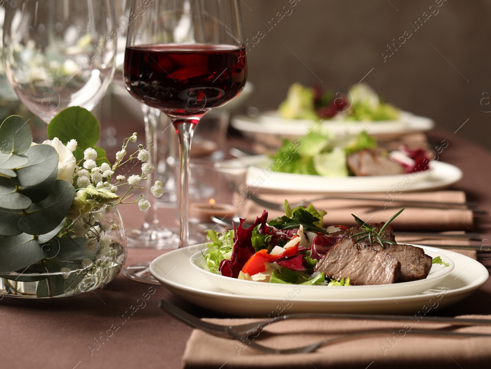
farther item, the silver fork at (259, 326) vs the beige cloth napkin at (381, 215) ... beige cloth napkin
distance camera to the gypsophila sprig at (103, 176) (cm) ... 69.8
closer: point (27, 17) or the grilled meat slice at (358, 264) ... grilled meat slice at (358, 264)
the white ceramic plate at (295, 300) distance to camera (cm) ... 62.6
point (55, 10) z-depth (cm) ... 85.8
camera-to-point (140, 87) distance (cm) ... 75.7
camera-to-point (22, 53) distance (cm) ... 84.7
